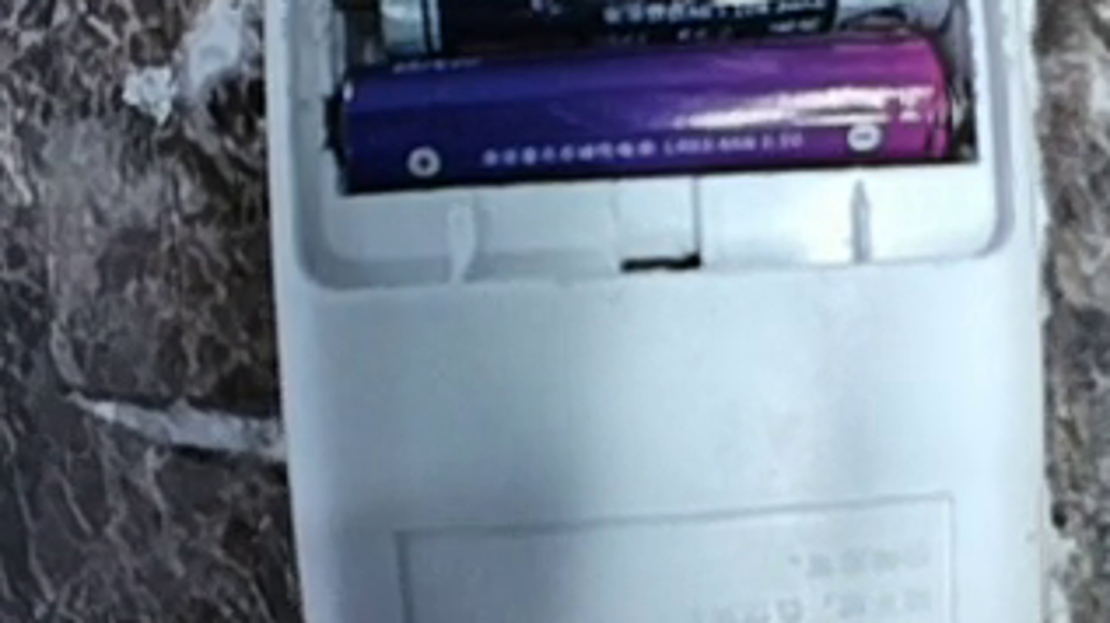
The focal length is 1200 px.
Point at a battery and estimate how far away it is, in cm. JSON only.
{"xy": [695, 110], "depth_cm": 8.0}
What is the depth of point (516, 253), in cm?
7.9
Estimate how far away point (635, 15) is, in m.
0.08
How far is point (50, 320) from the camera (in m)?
0.11
